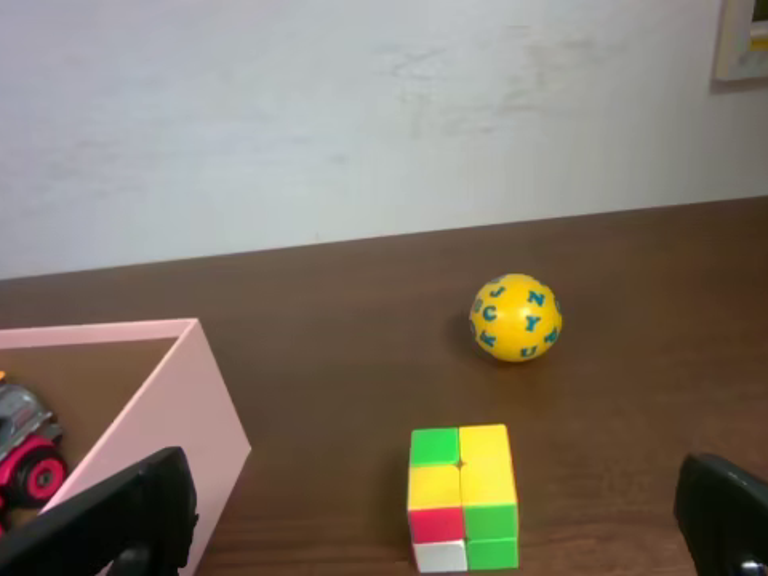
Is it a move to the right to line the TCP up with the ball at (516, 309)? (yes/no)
yes
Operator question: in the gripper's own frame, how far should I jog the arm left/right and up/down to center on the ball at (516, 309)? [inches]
1.9 in to the right / 3.6 in down
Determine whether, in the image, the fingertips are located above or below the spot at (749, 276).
below
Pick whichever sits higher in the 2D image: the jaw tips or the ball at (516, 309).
the ball at (516, 309)
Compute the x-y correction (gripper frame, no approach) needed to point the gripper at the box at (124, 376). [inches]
7.3 in to the left / 3.9 in down
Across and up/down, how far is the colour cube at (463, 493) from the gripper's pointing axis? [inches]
0.4 in to the right / 4.4 in down
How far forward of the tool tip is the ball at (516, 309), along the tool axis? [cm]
24.6 cm
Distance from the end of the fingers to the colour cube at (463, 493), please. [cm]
15.1 cm
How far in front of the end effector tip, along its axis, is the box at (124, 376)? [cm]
17.6 cm
